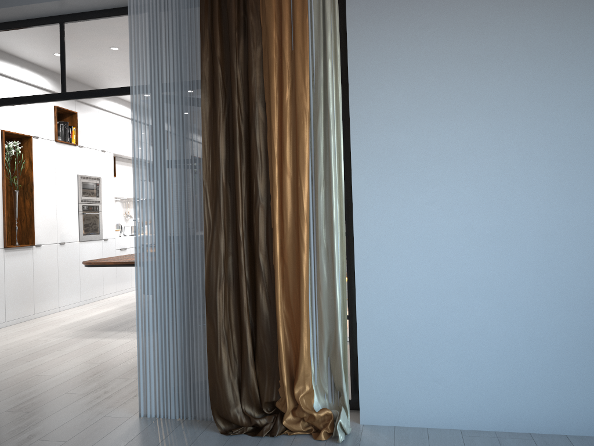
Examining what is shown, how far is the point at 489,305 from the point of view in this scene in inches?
112

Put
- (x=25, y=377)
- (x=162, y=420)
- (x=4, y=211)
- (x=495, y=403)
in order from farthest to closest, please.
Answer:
(x=4, y=211) > (x=25, y=377) > (x=162, y=420) > (x=495, y=403)

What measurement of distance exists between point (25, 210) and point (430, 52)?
583cm

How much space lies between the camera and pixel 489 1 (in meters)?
2.86

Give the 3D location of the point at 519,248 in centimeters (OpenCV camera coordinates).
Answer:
(122, 21, 282)

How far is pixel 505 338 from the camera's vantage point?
283 centimetres

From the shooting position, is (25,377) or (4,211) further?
(4,211)

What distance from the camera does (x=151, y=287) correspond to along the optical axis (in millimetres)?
3223

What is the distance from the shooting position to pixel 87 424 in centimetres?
312

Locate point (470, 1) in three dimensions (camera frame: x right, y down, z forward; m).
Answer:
(0.97, -1.16, 2.88)

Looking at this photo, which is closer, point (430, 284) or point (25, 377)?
point (430, 284)

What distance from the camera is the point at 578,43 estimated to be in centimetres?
276

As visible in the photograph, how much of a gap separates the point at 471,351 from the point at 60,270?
20.2 feet

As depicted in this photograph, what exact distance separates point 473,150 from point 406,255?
2.28ft

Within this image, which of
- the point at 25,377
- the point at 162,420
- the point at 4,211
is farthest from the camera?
the point at 4,211

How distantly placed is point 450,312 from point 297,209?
3.41 feet

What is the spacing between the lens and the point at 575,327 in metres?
2.76

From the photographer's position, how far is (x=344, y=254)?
2937 millimetres

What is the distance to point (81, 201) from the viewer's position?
8.35 metres

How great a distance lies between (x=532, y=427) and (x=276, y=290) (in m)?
1.58

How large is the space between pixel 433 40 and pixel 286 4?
0.88 meters

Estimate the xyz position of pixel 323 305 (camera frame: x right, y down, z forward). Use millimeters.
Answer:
(151, 550, 2943)

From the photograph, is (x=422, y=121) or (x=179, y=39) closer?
(x=422, y=121)
